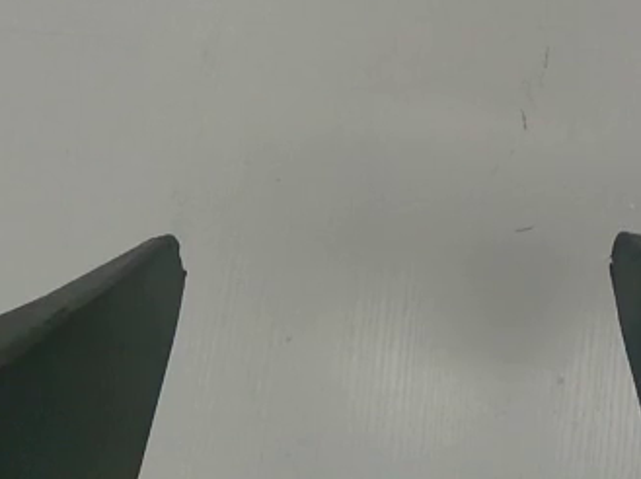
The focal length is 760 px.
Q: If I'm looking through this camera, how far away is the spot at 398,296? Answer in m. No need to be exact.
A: 0.47m
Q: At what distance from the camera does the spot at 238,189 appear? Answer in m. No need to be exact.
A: 0.50m
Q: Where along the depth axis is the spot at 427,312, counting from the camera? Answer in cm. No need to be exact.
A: 46cm
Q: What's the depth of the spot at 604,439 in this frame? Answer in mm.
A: 430mm
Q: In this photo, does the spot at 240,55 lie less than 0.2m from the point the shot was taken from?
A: No
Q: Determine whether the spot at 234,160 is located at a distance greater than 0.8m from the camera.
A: No
